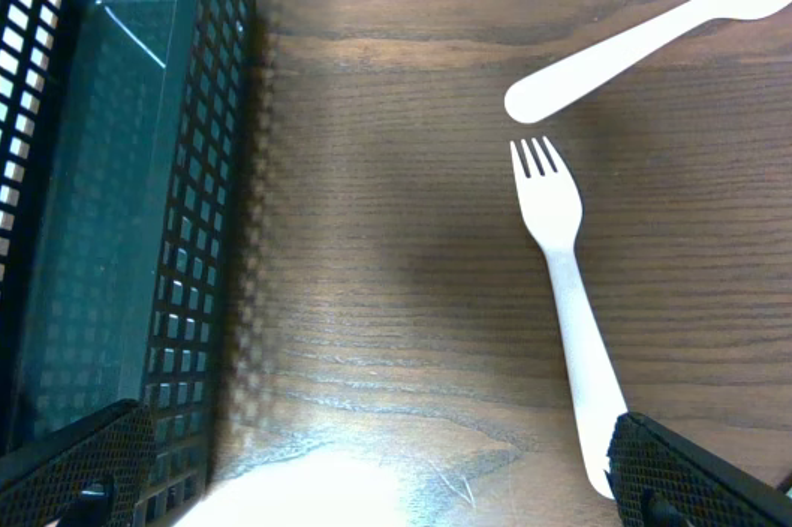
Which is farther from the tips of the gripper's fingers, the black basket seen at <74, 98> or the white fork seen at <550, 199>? the black basket
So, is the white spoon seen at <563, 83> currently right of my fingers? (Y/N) Y
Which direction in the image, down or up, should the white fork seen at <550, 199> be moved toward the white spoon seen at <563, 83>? up
